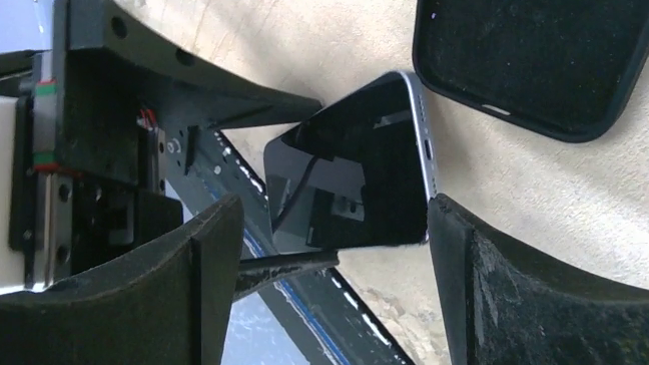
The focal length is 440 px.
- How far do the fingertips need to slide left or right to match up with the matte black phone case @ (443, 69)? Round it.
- To line the gripper up with the matte black phone case @ (443, 69), it needs to move 4 cm right.
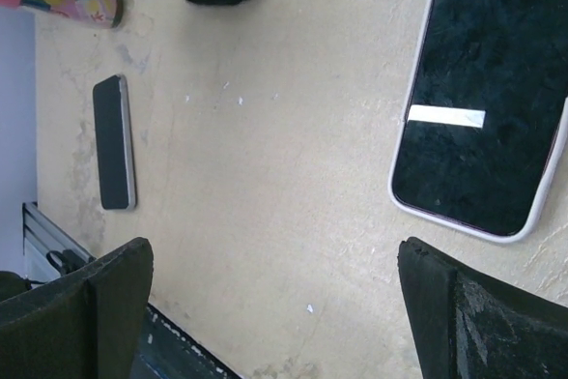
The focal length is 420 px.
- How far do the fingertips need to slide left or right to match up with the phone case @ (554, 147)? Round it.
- To line the gripper up with the phone case @ (554, 147), it needs to move 12 cm right.
